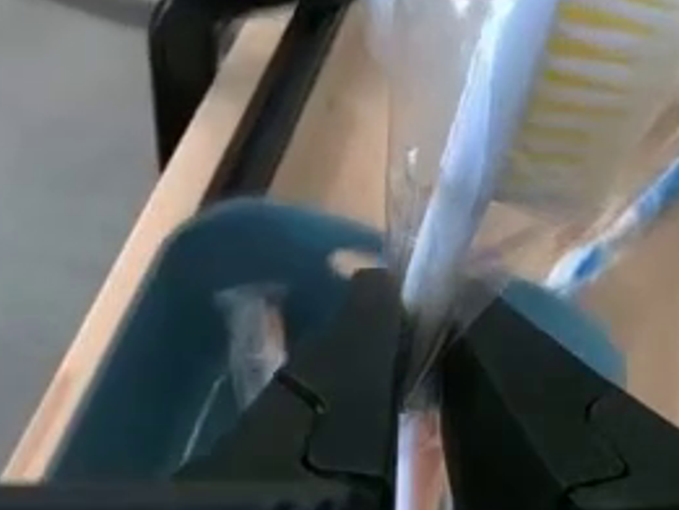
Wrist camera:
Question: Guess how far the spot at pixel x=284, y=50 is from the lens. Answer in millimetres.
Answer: 381

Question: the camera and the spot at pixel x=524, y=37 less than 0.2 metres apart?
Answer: yes

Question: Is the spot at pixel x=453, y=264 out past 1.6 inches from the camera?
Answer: yes

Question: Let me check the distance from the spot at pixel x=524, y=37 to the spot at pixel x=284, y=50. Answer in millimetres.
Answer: 312

